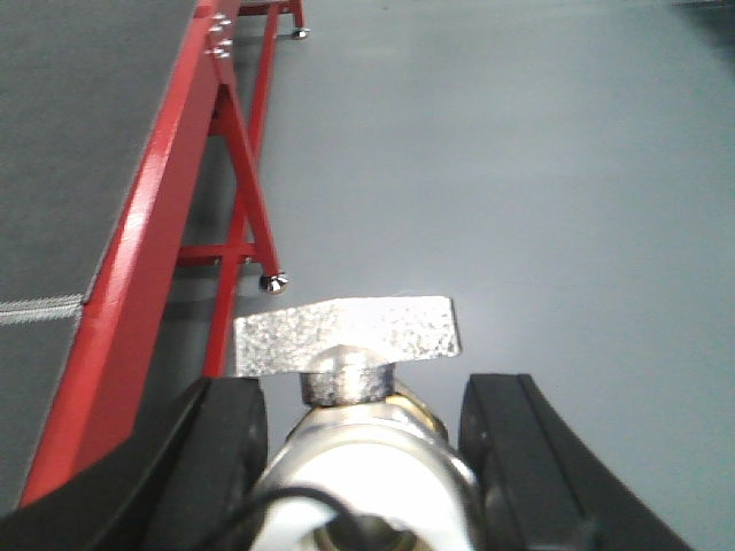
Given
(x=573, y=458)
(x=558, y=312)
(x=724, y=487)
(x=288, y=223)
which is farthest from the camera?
(x=288, y=223)

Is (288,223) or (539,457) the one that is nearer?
(539,457)

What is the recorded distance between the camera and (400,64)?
214.8cm

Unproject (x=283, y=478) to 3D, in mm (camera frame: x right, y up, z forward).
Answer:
(-13, -42, 105)

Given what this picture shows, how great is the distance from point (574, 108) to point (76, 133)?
1655 mm

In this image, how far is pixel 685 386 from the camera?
1.267 m

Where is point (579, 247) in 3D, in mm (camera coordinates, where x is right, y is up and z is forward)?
(608, 7, 1538)

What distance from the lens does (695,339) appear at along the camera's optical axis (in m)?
1.340

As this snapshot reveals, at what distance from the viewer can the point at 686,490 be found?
1.127 meters

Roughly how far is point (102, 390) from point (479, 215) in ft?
4.308

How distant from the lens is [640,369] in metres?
1.301

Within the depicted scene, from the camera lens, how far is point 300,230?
65.00 inches

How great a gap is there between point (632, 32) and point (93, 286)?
2.250 meters

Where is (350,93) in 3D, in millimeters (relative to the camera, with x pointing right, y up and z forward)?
(-12, 566, 2056)

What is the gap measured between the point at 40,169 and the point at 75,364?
23.9 cm

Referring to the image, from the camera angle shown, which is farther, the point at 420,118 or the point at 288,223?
the point at 420,118

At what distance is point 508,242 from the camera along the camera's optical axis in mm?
1567

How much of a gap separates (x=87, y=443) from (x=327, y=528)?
0.437 meters

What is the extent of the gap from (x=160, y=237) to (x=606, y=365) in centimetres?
107.0

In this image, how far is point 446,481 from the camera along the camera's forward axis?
103 mm

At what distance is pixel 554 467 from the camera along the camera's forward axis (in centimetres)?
9.5

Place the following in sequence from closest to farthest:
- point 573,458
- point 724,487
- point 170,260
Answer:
point 573,458, point 170,260, point 724,487

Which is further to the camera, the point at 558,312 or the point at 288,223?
the point at 288,223
